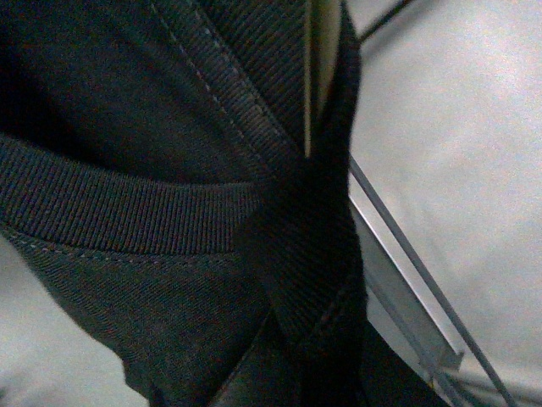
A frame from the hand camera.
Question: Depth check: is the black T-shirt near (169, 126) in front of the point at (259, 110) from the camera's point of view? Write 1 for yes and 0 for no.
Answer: 0

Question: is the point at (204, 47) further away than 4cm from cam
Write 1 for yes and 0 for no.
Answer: 1

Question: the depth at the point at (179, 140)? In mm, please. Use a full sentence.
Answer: The point at (179, 140) lies at roughly 96mm from the camera.

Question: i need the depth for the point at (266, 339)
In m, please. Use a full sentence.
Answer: Along the camera's viewing axis, the point at (266, 339) is 0.063m out.

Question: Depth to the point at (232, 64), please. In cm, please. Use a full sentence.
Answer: The point at (232, 64) appears at a camera distance of 6.6cm.

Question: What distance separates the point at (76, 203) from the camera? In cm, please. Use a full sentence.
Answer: The point at (76, 203) lies at roughly 8.3cm from the camera.

